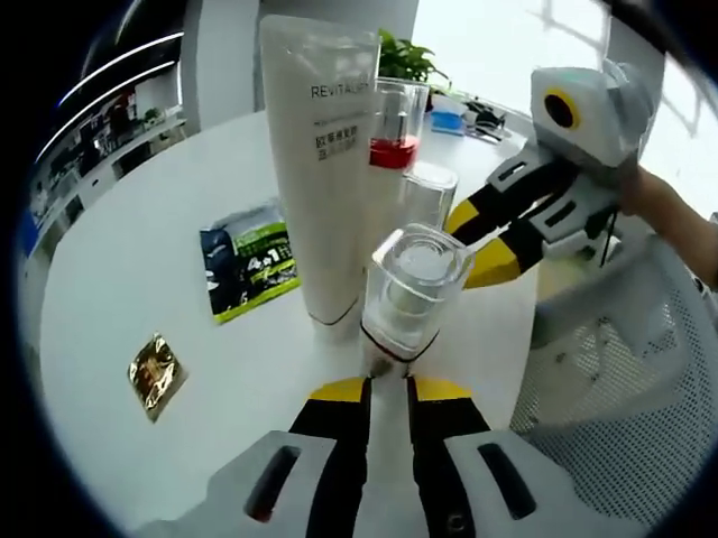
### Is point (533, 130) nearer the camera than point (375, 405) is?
no

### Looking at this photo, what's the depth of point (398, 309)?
It's 7.2 cm away.

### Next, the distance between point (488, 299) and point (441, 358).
~8.4 cm

